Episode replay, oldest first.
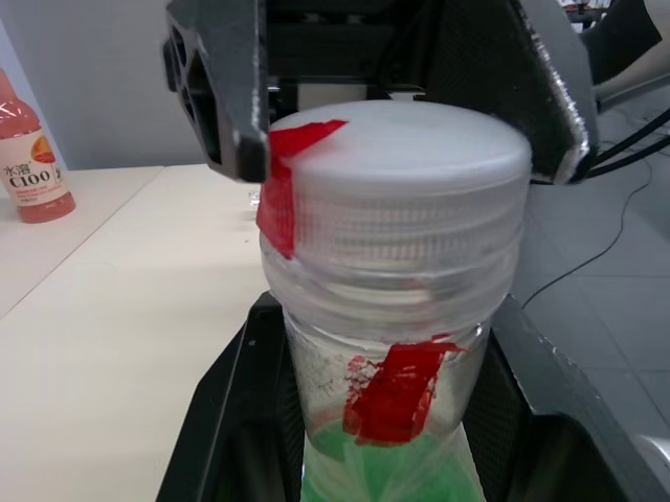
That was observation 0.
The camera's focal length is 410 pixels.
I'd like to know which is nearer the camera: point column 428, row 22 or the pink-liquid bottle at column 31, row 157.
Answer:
The closer one is point column 428, row 22.
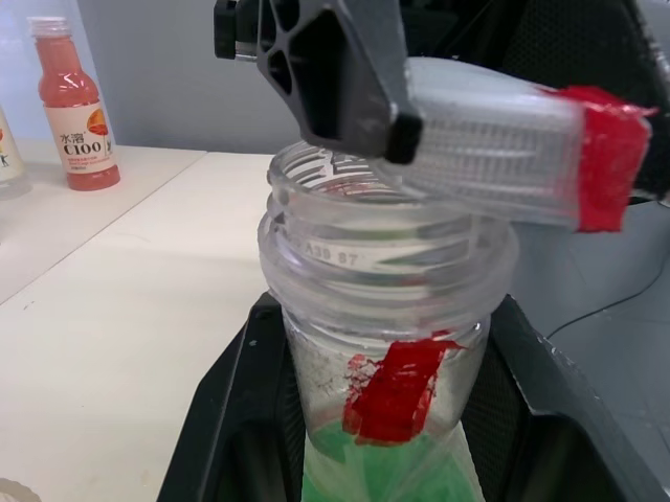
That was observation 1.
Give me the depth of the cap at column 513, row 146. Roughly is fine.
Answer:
The cap at column 513, row 146 sits about 0.05 m away.
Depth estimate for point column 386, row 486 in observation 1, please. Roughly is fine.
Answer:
It's roughly 0.07 m from the lens.
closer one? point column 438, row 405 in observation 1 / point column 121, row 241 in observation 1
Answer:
Point column 438, row 405 in observation 1 is nearer the lens.
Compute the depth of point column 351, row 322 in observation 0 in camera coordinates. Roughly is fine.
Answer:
0.05 m.
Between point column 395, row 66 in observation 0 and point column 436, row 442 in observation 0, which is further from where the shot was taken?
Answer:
Point column 395, row 66 in observation 0, by depth.
